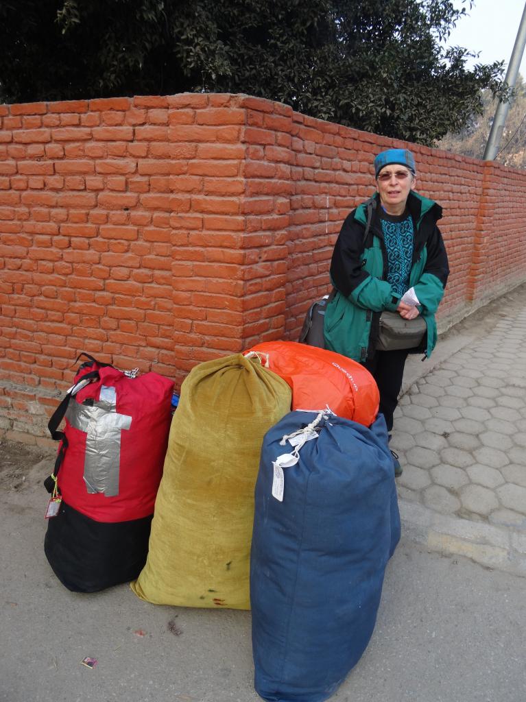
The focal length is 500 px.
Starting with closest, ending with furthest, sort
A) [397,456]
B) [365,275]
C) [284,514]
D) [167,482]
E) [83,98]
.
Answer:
1. [284,514]
2. [167,482]
3. [365,275]
4. [397,456]
5. [83,98]

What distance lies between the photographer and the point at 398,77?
6.84 metres

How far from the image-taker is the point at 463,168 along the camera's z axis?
6.20m

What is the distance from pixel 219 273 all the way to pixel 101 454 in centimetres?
104

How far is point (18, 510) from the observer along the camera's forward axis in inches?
111

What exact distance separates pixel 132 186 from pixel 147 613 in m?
2.13

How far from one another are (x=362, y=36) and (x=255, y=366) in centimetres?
688

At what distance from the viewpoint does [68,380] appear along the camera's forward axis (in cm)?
327

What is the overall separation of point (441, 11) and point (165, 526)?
7949 millimetres

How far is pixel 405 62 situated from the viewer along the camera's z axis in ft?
22.9

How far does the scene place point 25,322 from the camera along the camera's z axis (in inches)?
130

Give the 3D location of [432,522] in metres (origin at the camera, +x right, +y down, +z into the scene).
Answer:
(0.92, 0.92, 2.70)

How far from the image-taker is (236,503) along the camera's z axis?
2.01 metres

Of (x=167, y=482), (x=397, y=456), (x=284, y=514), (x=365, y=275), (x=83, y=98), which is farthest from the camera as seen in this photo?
(x=83, y=98)

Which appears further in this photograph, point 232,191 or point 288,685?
point 232,191

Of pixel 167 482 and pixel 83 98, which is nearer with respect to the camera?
pixel 167 482

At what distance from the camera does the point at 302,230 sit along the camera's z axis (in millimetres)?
3332

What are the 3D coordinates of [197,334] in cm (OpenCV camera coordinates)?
(-35, -9, 268)

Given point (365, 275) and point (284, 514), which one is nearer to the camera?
point (284, 514)

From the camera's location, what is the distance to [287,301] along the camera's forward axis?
3295 mm

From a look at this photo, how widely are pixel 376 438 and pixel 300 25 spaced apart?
20.3 feet

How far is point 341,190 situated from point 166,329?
1799mm

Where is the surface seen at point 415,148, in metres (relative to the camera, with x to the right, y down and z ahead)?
(1.49, -1.98, 4.89)
